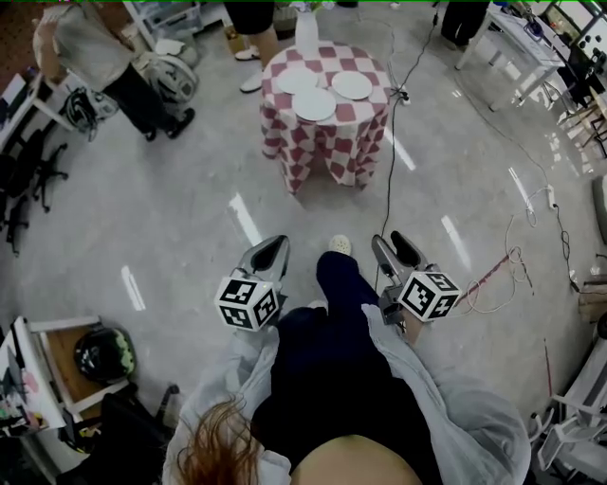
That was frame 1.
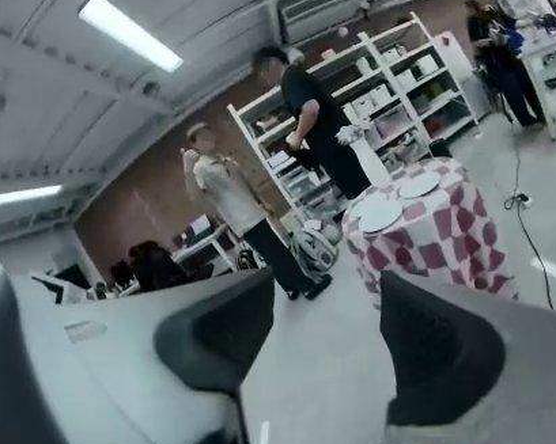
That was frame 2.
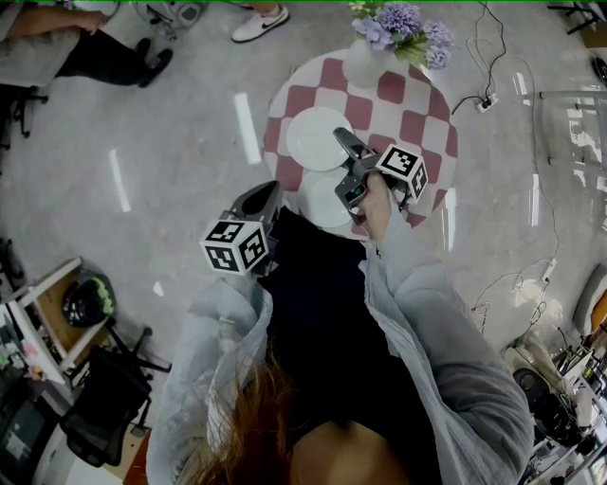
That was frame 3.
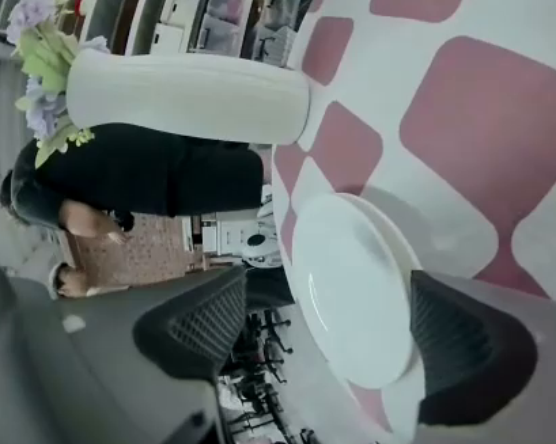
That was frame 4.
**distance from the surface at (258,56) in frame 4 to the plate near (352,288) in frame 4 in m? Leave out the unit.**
1.70

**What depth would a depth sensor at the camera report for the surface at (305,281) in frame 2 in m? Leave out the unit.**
1.61

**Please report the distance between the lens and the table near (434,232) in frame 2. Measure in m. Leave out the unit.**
0.44

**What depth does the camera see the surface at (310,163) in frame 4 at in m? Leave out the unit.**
0.20

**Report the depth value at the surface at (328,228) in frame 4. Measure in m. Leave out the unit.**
0.17

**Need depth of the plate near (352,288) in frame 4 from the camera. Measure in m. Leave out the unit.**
0.15

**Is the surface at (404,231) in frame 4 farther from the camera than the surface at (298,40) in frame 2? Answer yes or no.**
No.

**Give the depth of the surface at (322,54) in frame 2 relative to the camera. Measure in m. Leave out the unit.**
2.00

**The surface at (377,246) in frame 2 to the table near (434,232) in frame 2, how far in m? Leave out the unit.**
0.17

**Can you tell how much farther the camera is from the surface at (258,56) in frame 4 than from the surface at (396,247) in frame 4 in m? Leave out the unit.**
1.15

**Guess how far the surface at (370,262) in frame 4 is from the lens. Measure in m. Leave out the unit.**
0.13

